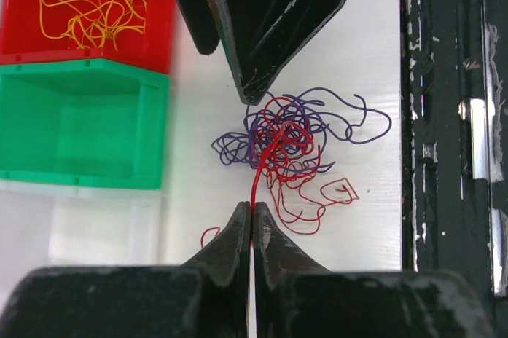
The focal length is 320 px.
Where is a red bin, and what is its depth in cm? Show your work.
Location: (133, 44)
Endpoints: (1, 23), (171, 32)
Span in the image = √((171 − 1)² + (32 − 23)²) = 170 px
True span ≈ 18.3 cm
Distance from the camera = focal length × true span / span in the image = 320 × 18.3 / 170 = 34.4 cm
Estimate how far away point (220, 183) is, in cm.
33.5
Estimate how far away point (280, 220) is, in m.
0.315
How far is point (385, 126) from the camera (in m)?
0.293
